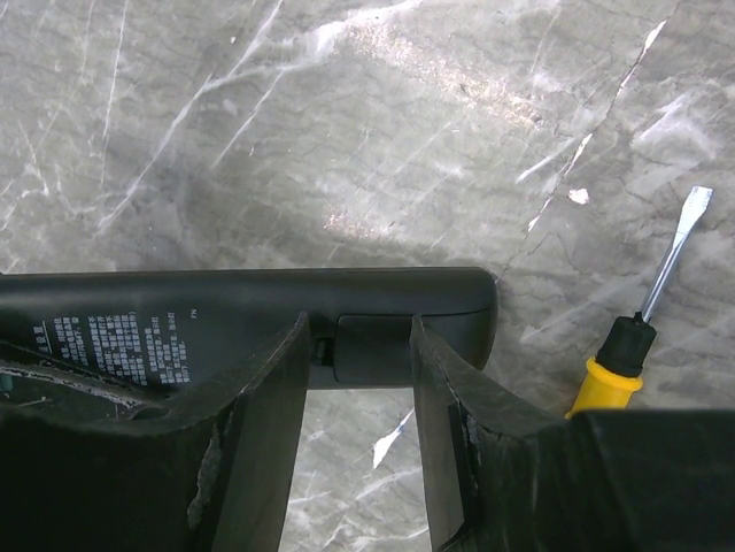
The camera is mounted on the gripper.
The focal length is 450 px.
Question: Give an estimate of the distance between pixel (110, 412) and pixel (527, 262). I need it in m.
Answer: 0.16 m

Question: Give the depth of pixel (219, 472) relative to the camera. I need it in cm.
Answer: 7 cm

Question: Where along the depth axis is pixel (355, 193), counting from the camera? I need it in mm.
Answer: 197 mm

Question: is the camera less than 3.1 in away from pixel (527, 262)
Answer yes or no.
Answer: No

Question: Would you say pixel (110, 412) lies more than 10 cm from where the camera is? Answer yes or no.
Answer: Yes

